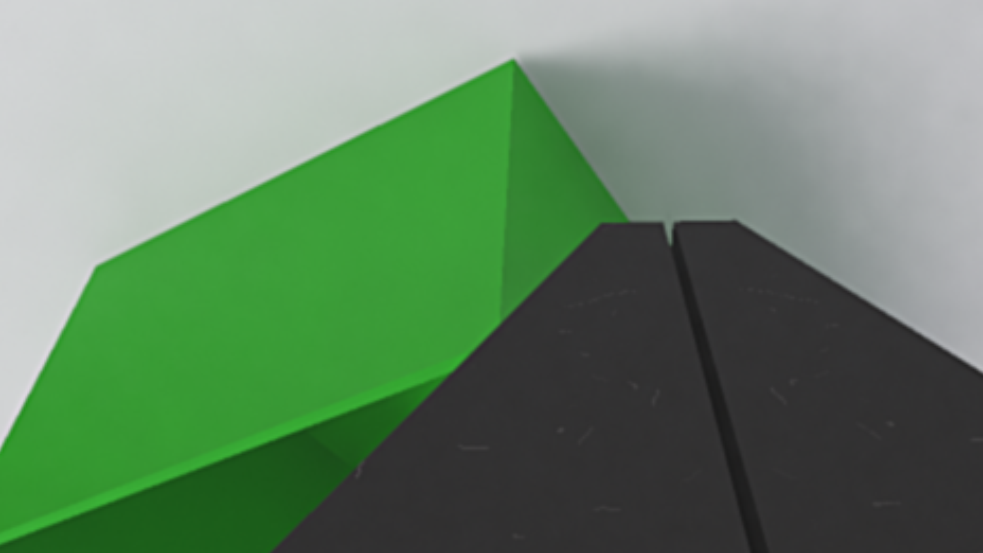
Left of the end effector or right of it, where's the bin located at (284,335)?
left

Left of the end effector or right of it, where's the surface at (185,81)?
left

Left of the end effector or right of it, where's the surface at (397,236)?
left

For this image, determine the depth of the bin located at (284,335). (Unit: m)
0.193

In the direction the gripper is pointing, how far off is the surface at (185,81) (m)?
0.127

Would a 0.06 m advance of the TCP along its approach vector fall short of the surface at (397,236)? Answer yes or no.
Yes

